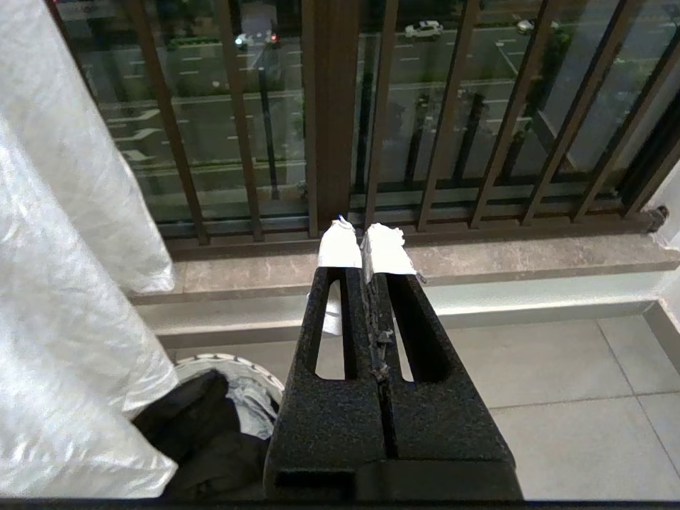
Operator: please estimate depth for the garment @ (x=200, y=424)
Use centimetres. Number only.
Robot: 82.1
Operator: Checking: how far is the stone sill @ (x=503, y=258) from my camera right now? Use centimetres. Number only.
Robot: 112.7
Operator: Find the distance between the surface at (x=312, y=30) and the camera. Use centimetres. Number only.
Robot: 79.5
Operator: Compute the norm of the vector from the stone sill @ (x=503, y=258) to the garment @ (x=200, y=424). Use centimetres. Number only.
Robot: 78.0
